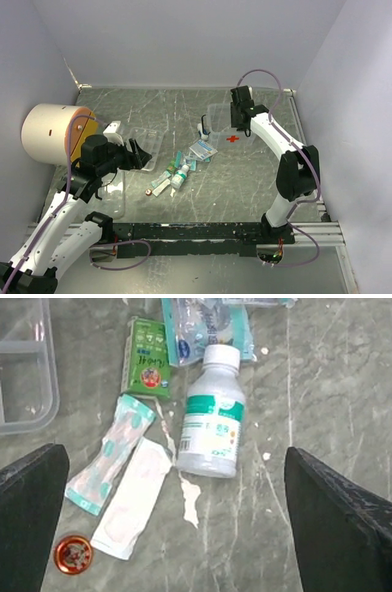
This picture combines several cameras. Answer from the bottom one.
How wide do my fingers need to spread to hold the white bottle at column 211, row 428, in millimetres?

approximately 43 mm

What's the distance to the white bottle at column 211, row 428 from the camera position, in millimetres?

approximately 342 mm

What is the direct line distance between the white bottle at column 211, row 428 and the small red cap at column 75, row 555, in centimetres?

approximately 12.9 cm

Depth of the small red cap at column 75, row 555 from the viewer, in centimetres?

approximately 32.0 cm

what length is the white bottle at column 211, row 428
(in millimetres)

approximately 102 mm

